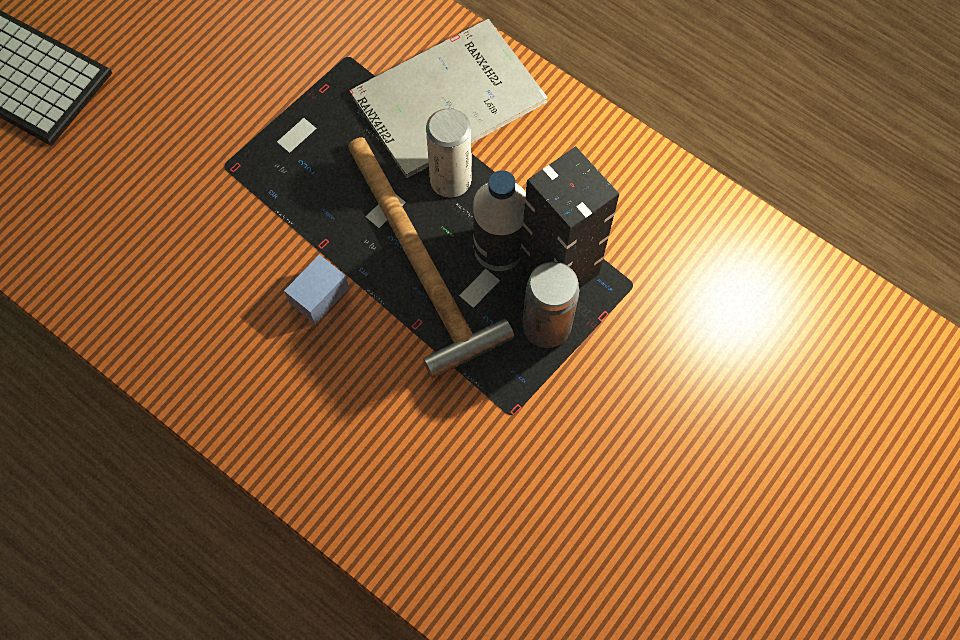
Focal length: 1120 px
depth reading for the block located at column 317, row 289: 134 cm
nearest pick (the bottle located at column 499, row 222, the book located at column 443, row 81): the bottle
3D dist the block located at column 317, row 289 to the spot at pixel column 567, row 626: 49 cm
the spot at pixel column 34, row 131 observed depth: 145 cm
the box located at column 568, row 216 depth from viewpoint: 118 cm
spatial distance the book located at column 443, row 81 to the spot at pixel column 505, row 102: 9 cm
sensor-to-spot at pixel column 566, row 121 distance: 147 cm
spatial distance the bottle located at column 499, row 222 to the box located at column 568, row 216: 12 cm
